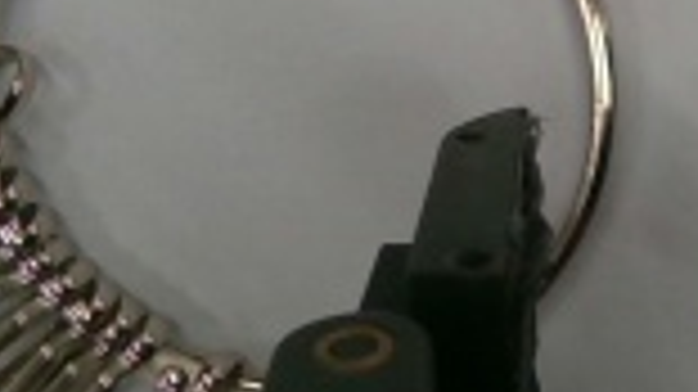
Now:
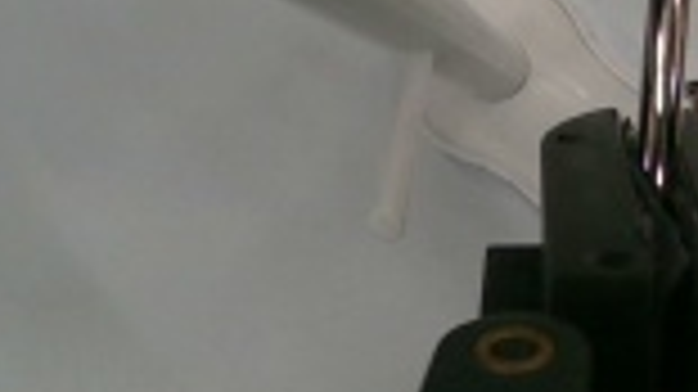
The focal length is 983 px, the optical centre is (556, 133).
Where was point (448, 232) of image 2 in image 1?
out of view
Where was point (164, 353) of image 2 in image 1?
out of view
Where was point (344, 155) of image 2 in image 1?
out of view
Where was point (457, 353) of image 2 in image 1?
on the gripper
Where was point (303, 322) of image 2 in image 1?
out of view
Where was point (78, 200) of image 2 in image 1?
out of view
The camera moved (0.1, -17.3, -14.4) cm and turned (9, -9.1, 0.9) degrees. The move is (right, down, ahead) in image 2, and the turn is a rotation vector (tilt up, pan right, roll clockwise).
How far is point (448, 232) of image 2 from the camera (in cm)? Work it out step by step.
In image 1: out of view, so can't triangulate
Estimated depth ≈ 30.1 cm
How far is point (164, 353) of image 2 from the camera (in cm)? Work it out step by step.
In image 1: out of view, so can't triangulate
Estimated depth ≈ 32.0 cm
